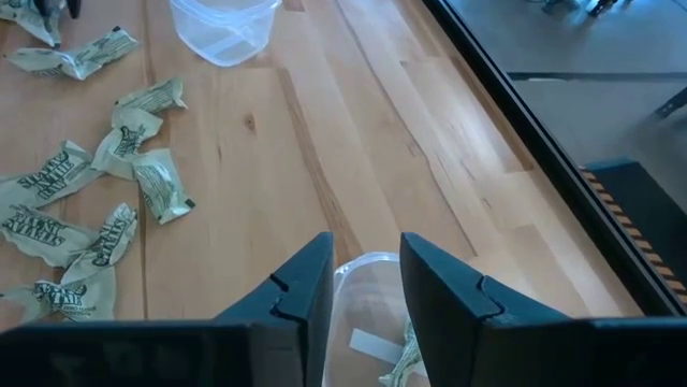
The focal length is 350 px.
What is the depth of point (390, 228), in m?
0.27
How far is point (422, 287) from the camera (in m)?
0.09
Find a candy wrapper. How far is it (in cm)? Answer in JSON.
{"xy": [103, 254], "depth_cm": 19.7}
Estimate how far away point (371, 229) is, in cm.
26.2
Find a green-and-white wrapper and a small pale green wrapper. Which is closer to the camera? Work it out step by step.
Green-and-white wrapper: pixel (77, 62), depth ≈ 26.5 cm
Small pale green wrapper: pixel (170, 204), depth ≈ 22.5 cm
Depths: 22.5 < 26.5
Answer: small pale green wrapper
